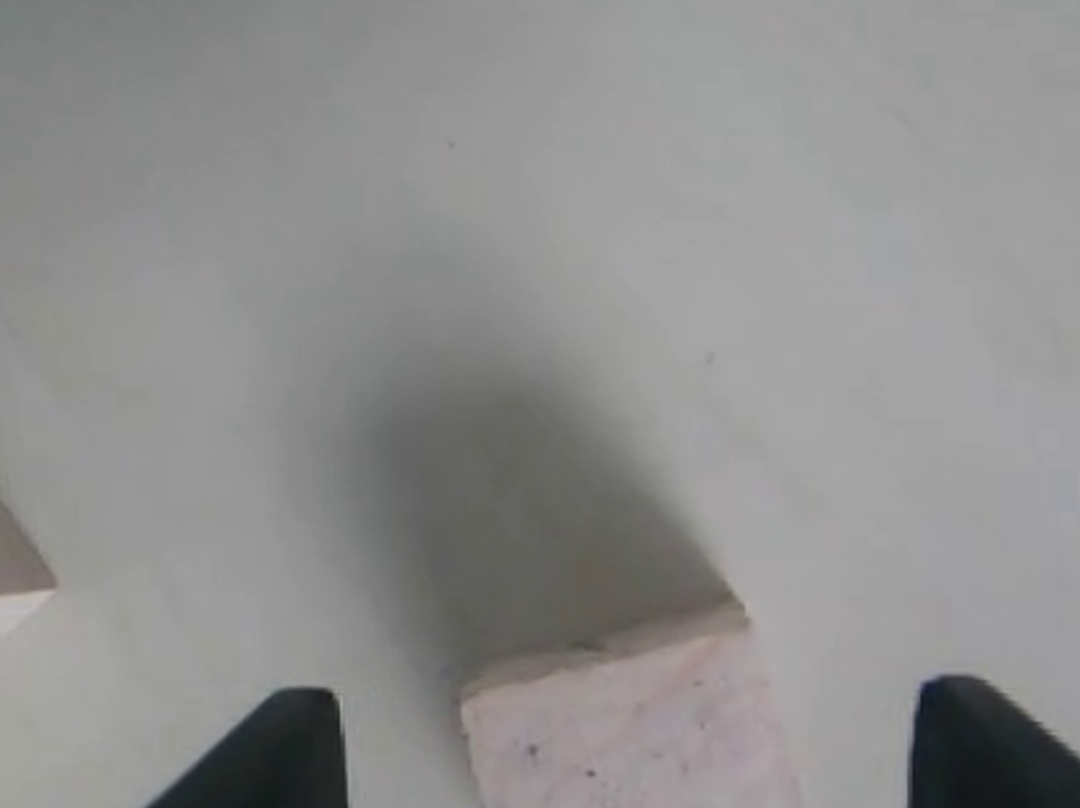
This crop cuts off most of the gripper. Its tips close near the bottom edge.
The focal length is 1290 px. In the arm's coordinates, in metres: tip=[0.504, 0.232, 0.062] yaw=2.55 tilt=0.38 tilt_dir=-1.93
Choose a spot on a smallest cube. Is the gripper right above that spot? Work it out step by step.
Smallest cube: pixel (644, 798)
Spot straight below the gripper: (650, 691)
Error right in the picture ≈ -0.001 m
Error up in the picture ≈ -0.014 m
Picture right, in the arm's axes = (cos(yaw), sin(yaw)) = (cos(2.55), sin(2.55)) = (-0.830, 0.558)
Picture up, in the arm's axes = (-sin(yaw), cos(yaw)) = (-0.558, -0.830)
Move = error right · picture right + error up · picture up = -0.001 · (-0.830, 0.558) + (-0.014) · (-0.558, -0.830) = (0.009, 0.011) m
Goal = tip + move = (0.504, 0.232) + (0.009, 0.011) = (0.513, 0.243) m
Distance to move = √(0.009² + 0.011²) = 0.014 m
Lined up (within 0.02 m)? 0.014 < 0.02, so yes
